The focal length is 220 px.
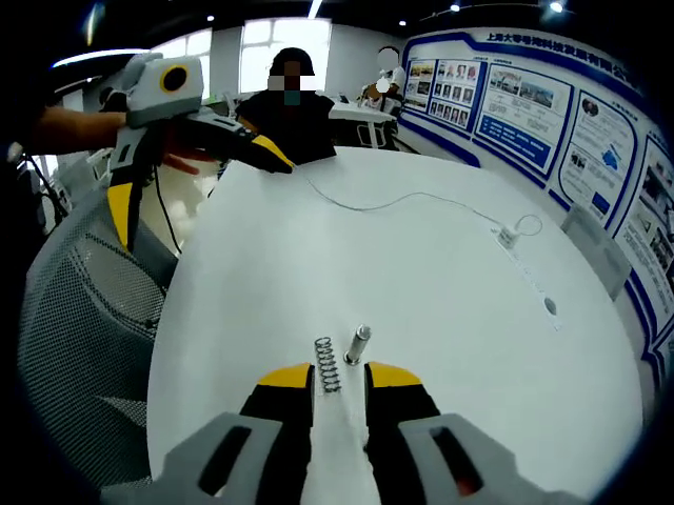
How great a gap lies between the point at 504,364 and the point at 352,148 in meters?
0.725

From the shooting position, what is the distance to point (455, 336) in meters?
0.223

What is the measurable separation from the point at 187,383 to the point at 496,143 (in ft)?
9.490

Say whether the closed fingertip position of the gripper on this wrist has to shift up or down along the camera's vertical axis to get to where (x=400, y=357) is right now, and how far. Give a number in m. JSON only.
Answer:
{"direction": "down", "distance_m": 0.035}

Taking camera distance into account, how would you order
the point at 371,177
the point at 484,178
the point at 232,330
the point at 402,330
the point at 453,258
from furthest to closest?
the point at 484,178, the point at 371,177, the point at 453,258, the point at 402,330, the point at 232,330

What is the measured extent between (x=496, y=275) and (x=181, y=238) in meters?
1.902

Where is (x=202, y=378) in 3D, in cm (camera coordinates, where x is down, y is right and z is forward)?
(11.0, -13.0, 15.8)

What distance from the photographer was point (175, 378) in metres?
0.149

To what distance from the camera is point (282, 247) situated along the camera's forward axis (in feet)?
0.979

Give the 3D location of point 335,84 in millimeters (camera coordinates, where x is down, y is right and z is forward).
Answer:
(-3384, -103, 3279)

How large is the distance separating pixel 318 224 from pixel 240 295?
0.546 ft

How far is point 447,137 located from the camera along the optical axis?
8.538 feet

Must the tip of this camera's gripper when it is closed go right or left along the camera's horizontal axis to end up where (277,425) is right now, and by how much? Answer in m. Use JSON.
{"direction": "left", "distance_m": 0.025}

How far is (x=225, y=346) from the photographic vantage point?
0.187m

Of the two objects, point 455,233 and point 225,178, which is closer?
point 455,233

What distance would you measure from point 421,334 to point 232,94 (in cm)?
480.0

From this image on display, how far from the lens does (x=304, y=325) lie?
0.218 m

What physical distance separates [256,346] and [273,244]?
0.151m

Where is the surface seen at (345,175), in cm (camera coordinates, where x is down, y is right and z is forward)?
(-20.4, 1.2, 50.2)

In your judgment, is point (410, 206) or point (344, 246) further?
point (410, 206)

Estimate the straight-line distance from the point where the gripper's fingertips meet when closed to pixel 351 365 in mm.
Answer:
76

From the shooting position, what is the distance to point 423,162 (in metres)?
0.687

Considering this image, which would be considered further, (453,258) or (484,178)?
(484,178)

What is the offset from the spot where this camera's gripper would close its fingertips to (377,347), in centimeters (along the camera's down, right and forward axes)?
(2.5, 3.3, 8.3)

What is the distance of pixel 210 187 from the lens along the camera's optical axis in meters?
2.044

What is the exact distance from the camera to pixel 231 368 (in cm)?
17.2

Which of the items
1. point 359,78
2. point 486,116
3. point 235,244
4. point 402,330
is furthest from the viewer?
point 359,78
